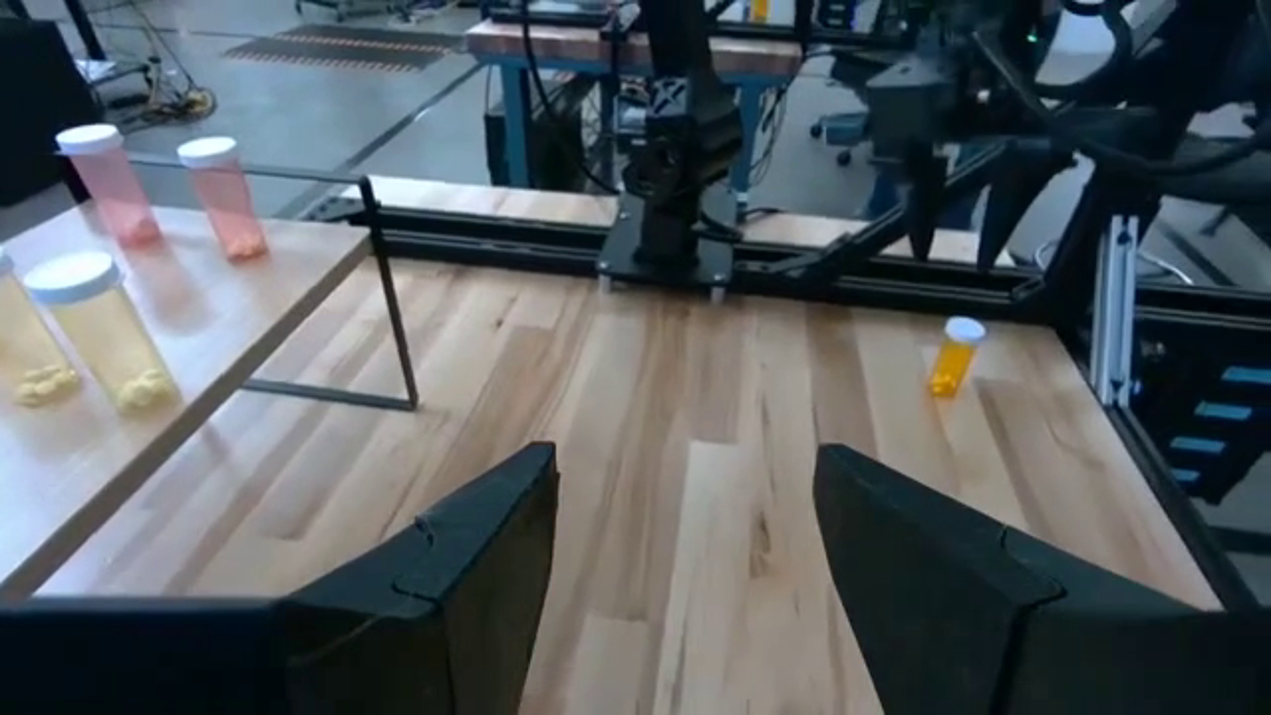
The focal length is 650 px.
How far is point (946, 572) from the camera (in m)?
0.07
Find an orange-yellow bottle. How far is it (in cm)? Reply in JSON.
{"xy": [964, 330], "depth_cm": 47.2}
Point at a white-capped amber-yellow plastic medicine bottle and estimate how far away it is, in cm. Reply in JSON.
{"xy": [72, 281], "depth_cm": 22.6}
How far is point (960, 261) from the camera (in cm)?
64.3
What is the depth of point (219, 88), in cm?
358.0
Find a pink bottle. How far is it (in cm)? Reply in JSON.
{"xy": [90, 142], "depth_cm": 33.1}
